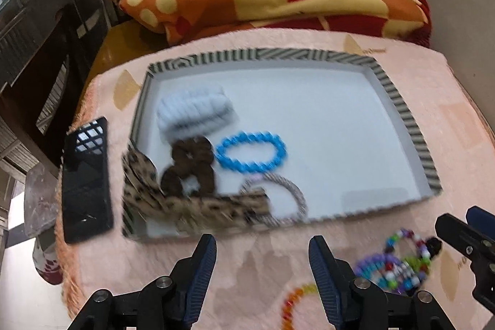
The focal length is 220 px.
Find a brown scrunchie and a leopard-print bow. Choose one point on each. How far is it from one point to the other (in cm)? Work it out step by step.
Brown scrunchie: pixel (190, 168), depth ≈ 19.8 cm
Leopard-print bow: pixel (191, 204), depth ≈ 18.4 cm
Gap in the image plane ≈ 3.3 cm
Depth gap = 19.8 - 18.4 = 1.4 cm
Straight-line distance = √(gap in the image plane² + depth gap²) = √(3.3² + 1.4²) = 3.6 cm
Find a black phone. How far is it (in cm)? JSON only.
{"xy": [85, 179], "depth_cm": 20.2}
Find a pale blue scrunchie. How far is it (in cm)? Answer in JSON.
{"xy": [193, 110], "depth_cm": 20.8}
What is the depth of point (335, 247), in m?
0.202
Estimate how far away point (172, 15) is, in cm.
22.9
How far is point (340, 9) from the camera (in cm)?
27.7
